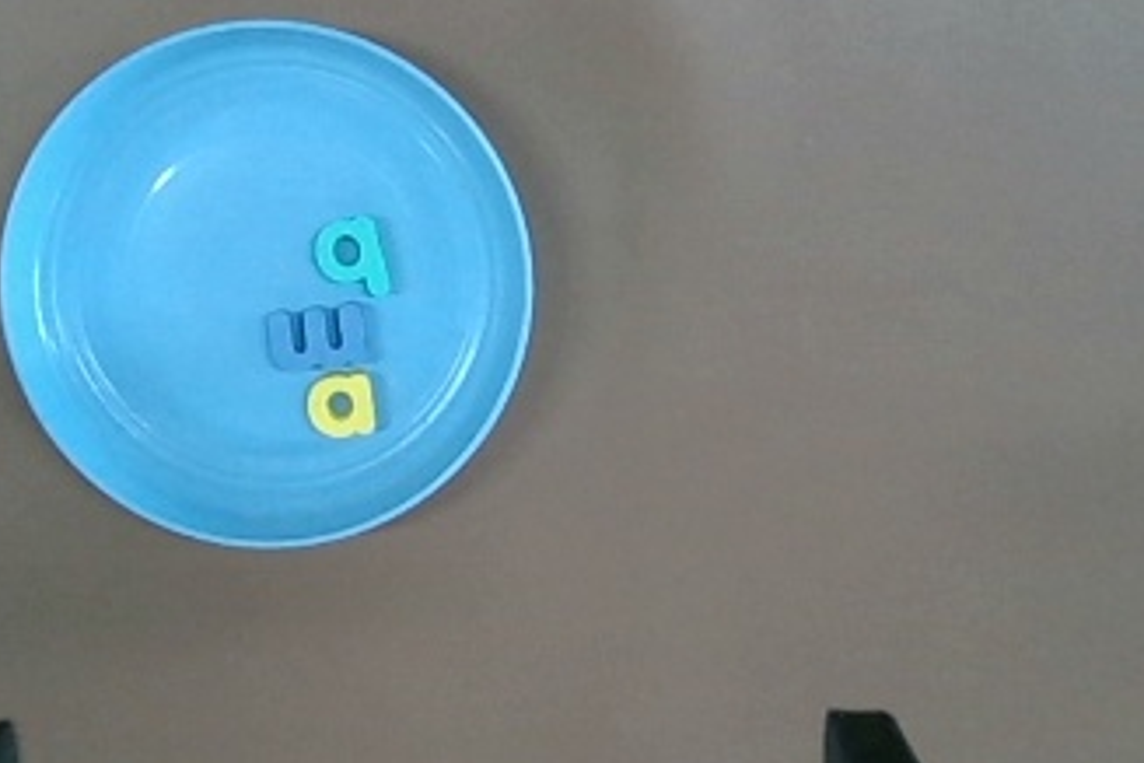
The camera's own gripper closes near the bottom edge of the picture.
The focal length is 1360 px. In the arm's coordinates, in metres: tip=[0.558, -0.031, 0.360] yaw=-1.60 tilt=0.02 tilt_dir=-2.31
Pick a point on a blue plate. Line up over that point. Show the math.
Blue plate: at (138, 285)
Spot straight below the gripper: (477, 299)
Offset right in the picture ≈ -0.131 m
Offset up in the picture ≈ 0.008 m
Picture right, in the arm's axes = (cos(yaw), sin(yaw)) = (cos(-1.60), sin(-1.60)) = (-0.029, -1.000)
Picture up, in the arm's axes = (-sin(yaw), cos(yaw)) = (1.000, -0.029)
Move = offset right * picture right + offset up * picture up = -0.131 * (-0.029, -1.000) + 0.008 * (1.000, -0.029) = (0.012, 0.131) m
New position = tip + move = (0.558, -0.031) + (0.012, 0.131) = (0.570, 0.100) m
Distance to move = sqrt(0.012^2 + 0.131^2) = 0.132 m
Lined up before moving (within 0.02 m)? 0.132 >= 0.02, so no
